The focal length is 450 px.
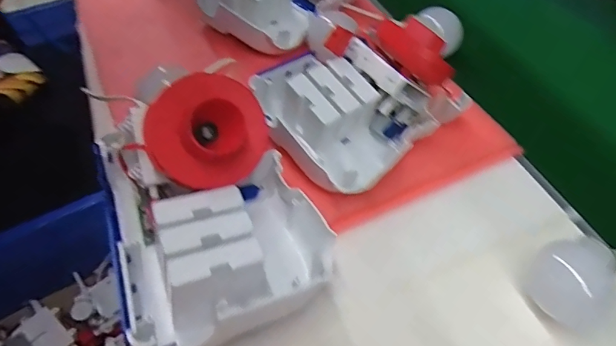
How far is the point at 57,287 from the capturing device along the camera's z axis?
69.0 centimetres

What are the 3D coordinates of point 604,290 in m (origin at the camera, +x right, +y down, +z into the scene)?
(0.228, 0.090, 0.329)

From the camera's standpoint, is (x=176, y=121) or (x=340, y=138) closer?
(x=176, y=121)

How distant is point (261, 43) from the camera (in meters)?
0.510

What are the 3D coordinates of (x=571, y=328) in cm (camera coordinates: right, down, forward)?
(19.9, 11.7, 32.9)

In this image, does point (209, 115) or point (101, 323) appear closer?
point (209, 115)

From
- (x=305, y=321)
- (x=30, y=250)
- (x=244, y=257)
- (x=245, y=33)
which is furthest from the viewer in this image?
(x=30, y=250)

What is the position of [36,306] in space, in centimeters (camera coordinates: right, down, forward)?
(-34.6, 16.9, 64.4)

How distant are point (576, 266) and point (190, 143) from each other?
0.312m

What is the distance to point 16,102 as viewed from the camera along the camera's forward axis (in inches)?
23.94

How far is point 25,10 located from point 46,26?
5.5 centimetres

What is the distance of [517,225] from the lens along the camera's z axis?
38.3 centimetres

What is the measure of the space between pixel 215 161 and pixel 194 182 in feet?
0.077

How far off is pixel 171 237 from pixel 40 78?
46.9cm

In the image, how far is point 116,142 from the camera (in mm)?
374

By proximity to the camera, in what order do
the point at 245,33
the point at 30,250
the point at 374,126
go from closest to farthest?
the point at 374,126 → the point at 245,33 → the point at 30,250

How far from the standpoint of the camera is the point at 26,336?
2.055ft

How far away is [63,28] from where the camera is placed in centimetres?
99.3

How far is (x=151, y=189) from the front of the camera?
1.178ft

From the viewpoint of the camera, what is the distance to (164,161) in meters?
0.338

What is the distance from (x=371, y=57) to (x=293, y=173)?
5.43 inches

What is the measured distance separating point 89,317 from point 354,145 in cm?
43.1

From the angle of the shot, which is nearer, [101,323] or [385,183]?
[385,183]
